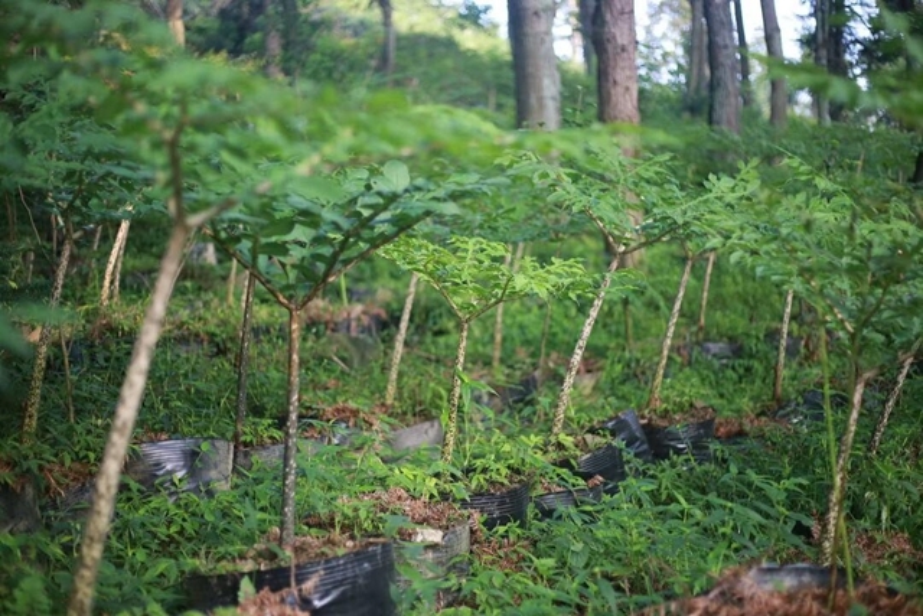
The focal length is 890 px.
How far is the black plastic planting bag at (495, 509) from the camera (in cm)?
389.1
